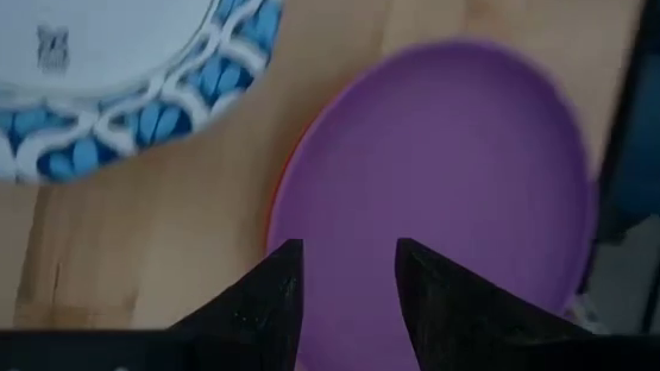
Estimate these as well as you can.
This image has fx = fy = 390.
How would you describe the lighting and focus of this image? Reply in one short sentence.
The image is dimly lit and rather blurry.
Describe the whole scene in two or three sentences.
A wrist or hand-held camera looks down at a wooden surface with a plain purple plate near the middle and a white plate with a blue patterned rim at the upper left. Two black gripper fingers reach in from the bottom, overlapping the purple plate. Something dark runs along the right edge.
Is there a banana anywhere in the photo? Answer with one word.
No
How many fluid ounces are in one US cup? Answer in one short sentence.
One US cup contains 8 US fluid ounces.
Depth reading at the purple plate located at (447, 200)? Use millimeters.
233 millimeters
